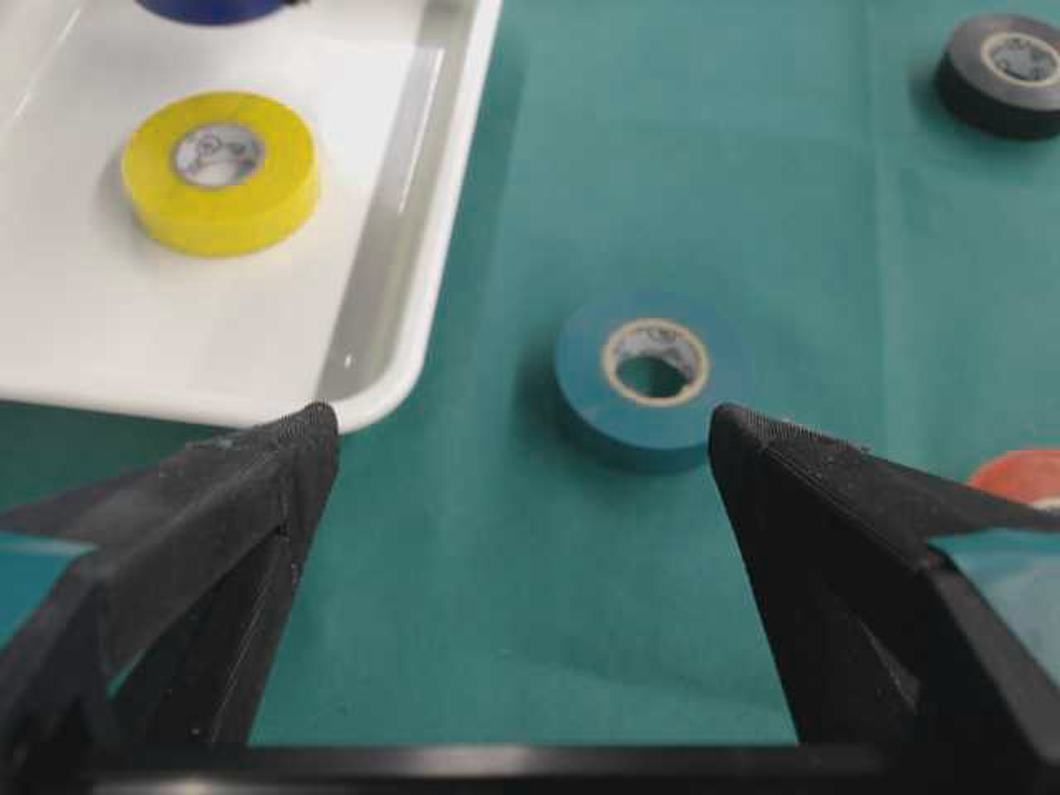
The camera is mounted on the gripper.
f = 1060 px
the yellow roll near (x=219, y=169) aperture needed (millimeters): 75
